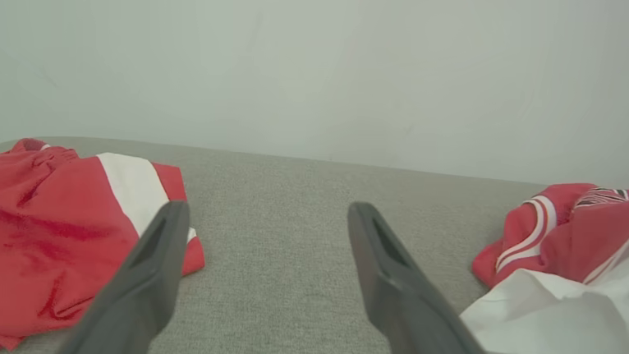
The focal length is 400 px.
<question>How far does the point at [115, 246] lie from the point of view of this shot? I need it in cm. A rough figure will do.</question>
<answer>24 cm</answer>
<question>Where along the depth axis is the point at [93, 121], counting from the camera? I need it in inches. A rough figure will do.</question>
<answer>25 in</answer>
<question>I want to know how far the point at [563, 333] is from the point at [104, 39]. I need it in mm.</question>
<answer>645 mm</answer>
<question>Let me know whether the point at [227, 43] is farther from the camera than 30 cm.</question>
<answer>Yep</answer>
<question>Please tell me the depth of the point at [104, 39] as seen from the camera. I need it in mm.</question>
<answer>578 mm</answer>
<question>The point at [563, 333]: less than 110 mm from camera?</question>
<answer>Nope</answer>
